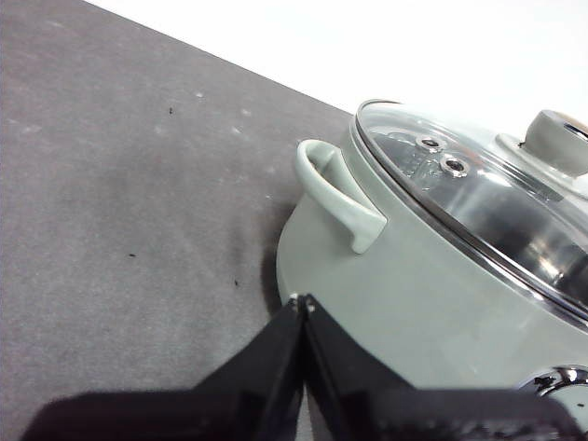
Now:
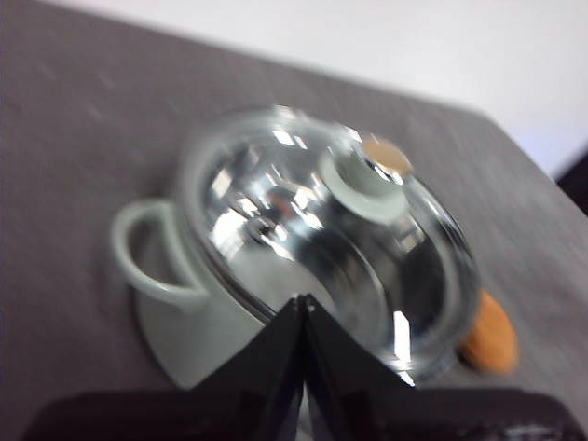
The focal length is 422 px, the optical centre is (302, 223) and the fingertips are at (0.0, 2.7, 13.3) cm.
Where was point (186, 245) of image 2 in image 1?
[359, 169]
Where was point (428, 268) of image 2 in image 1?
out of view
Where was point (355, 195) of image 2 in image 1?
[543, 164]
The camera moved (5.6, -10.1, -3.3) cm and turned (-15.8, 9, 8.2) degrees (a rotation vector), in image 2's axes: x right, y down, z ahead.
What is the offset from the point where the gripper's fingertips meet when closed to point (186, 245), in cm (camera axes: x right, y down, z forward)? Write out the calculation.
Same point in image 1: (359, 169)
Lens distortion: small
With the camera's turn undone = (359, 169) rotated by (15.8, -9, -8.2) degrees = (276, 41)
Shift in y = 41 - 245 = -204 px
Pixels from centre = 41 - 223 = -182 px
Depth = (focal length * move down - pixels from centre * move ahead) / shift = (422 * (-10.1) - (-182) * (-3.3)) / (-204) = (-4262.2 - 600.6) / (-204) = -4862.8 / (-204) = 23.8 cm
Right of the camera = (x - centre x) * depth / focal length = (186 - 302) * 23.8 / 422 = -6.5 cm
Down from the camera = (y - centre y) * depth / focal length = (245 - 223) * 23.8 / 422 = 1.2 cm
From the fingertips = (right, down, depth) - fingertips = (-6.5, 1.2, 23.8) - (0.0, 2.7, 13.3) = (-6.5, -1.5, 10.5) cm
Between the fingers? no
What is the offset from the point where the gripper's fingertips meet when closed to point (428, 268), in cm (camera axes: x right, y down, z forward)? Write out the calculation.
Same point in image 1: out of view, so can't triangulate
Estimated depth: about 36.6 cm
Right of the camera = (x - centre x) * depth / focal length = (428 - 302) * 36.6 / 422 = 10.9 cm
Down from the camera = (y - centre y) * depth / focal length = (268 - 223) * 36.6 / 422 = 3.9 cm
From the fingertips = (right, down, depth) - fingertips = (10.9, 3.9, 36.6) - (0.0, 2.7, 13.3) = (10.9, 1.2, 23.3) cm
Between the fingers? no
